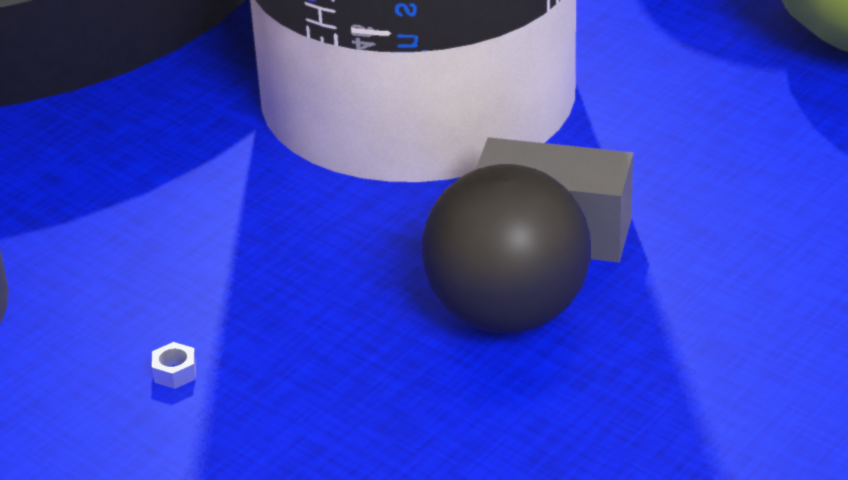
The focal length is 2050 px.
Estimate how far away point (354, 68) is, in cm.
52.0
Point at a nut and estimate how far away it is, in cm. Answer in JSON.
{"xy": [170, 359], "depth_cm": 48.2}
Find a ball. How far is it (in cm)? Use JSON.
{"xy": [506, 248], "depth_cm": 46.1}
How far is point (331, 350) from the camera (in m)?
0.485
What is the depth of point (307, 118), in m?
0.539
